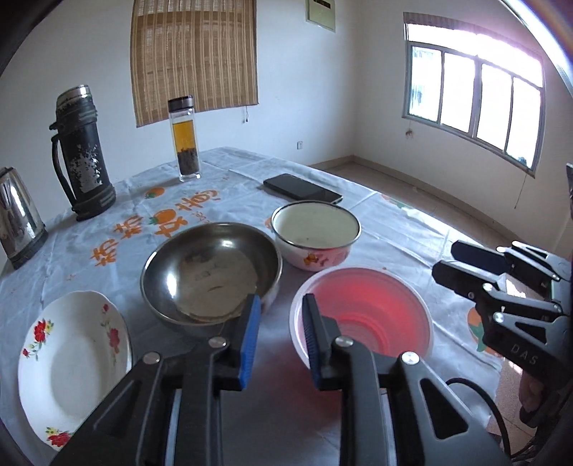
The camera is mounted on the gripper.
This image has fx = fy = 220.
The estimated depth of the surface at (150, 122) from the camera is 1.322 metres.
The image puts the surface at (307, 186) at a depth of 0.438 metres.
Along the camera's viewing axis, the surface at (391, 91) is 2.240 metres out.
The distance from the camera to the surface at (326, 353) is 0.072 metres.
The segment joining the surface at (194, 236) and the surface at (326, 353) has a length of 0.187 metres.
